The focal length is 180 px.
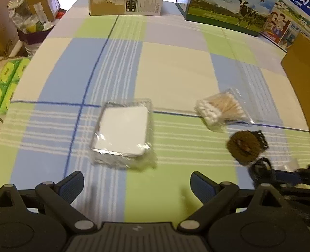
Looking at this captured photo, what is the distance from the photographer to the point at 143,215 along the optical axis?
182 millimetres

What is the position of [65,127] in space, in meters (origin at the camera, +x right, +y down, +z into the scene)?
(-0.118, 0.002, 0.219)

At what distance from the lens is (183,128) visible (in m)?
0.251

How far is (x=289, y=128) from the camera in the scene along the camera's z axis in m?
0.297

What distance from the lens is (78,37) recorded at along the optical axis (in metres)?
0.322

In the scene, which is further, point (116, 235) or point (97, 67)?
point (97, 67)

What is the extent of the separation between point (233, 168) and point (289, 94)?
29.6 cm

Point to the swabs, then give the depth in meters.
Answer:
[222, 109], 0.257 meters

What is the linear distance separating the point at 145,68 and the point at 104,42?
109 millimetres

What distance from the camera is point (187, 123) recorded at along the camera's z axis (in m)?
0.256

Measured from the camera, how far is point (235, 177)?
0.225 meters

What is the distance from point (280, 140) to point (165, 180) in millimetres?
235

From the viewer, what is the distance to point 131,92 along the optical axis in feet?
0.878

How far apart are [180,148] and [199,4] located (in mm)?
392

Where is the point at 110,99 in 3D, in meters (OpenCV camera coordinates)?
(-0.065, -0.039, 0.255)

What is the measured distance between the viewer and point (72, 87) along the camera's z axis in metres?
0.255

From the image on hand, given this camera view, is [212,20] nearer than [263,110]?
No

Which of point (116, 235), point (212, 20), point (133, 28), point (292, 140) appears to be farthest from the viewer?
point (212, 20)

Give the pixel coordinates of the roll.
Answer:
(242,145)
